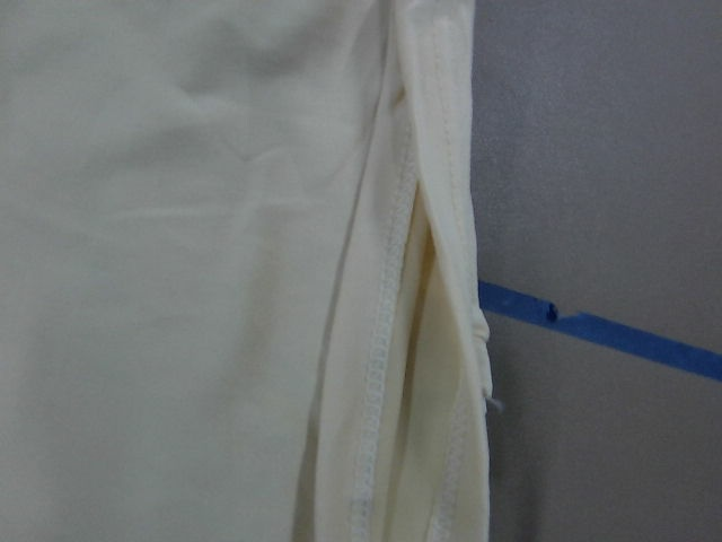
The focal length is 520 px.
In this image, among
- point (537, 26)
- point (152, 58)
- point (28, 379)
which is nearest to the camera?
point (28, 379)

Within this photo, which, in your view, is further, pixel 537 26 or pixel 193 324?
pixel 537 26

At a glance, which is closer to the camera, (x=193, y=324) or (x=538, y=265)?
(x=193, y=324)

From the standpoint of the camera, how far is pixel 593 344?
0.637 ft

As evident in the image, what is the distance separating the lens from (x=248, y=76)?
19.2 cm

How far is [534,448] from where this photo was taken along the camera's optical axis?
7.30 inches

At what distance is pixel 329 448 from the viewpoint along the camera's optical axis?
170 mm

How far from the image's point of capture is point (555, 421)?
0.188 m

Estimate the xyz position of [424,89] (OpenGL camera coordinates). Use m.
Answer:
(0.023, 0.067, -0.194)

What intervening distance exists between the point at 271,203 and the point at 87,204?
2.34 inches

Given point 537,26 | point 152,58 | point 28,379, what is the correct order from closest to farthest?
point 28,379, point 152,58, point 537,26

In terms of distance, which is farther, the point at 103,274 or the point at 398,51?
the point at 398,51

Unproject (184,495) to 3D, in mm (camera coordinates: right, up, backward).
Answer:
(-56, -71, -164)

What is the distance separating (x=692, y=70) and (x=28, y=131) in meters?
0.256

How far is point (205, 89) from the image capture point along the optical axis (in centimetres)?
18.8

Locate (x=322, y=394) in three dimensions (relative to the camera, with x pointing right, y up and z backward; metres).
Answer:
(-0.013, -0.042, -0.173)

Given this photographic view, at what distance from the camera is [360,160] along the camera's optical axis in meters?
0.191

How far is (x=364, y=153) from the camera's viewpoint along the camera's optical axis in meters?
0.191

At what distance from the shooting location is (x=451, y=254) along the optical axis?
0.183m

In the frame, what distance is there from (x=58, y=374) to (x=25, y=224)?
49 mm

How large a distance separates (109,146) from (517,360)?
6.31 inches

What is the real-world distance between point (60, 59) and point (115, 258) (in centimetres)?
7.7

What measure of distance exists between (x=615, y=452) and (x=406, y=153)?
0.132 meters
